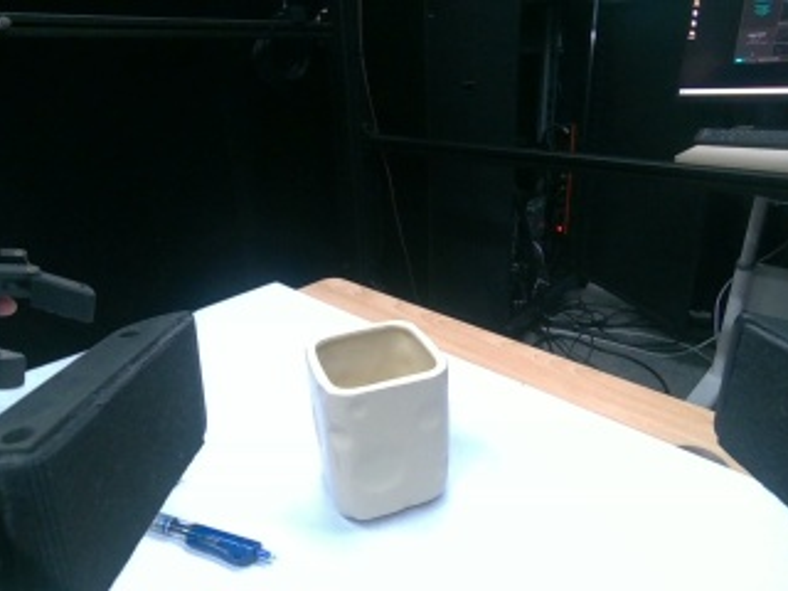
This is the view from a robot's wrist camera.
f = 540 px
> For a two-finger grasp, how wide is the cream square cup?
Roughly 82 millimetres.
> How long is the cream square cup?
126 millimetres end to end.
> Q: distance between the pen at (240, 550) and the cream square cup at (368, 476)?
I get 92 millimetres.
